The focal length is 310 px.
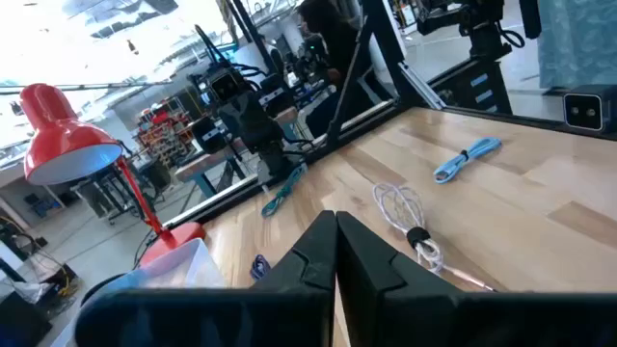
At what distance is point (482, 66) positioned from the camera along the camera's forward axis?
78.9cm

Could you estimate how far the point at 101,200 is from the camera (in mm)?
5305

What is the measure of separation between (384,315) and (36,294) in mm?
4605

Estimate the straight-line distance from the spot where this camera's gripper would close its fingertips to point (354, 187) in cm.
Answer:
45.2

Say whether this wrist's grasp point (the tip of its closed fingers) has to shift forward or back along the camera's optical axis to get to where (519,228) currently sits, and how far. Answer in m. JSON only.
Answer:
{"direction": "forward", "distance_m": 0.197}

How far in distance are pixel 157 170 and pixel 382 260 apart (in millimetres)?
5723

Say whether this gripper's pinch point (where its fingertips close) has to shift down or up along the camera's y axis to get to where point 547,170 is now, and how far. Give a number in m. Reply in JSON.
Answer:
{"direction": "up", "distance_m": 0.027}

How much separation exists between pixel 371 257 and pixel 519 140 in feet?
1.52

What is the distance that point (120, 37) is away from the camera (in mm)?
4344

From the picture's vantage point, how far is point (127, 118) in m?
4.78

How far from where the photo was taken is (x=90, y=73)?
14.550 ft

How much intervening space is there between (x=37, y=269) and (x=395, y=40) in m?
4.81

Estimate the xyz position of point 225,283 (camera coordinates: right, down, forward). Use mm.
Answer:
(-133, 166, 483)

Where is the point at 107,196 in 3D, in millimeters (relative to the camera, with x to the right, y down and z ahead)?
(-3455, 328, 5259)

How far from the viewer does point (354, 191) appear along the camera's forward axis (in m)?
0.55

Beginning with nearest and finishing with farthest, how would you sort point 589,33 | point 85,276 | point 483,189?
point 483,189 < point 589,33 < point 85,276

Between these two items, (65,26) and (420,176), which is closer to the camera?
(420,176)

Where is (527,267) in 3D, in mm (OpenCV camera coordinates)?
(188, 78, 267)

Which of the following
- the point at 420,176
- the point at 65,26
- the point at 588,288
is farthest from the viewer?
the point at 65,26

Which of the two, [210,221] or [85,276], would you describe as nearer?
[210,221]

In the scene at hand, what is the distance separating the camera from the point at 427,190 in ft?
1.44

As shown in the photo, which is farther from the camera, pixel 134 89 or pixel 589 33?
pixel 134 89

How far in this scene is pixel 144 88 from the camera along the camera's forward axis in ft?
15.26

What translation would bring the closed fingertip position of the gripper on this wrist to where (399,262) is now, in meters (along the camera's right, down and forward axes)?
(0.010, 0.000, -0.040)

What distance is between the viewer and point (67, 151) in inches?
16.68

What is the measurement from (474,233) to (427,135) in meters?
0.31

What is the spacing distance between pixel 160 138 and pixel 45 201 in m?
2.04
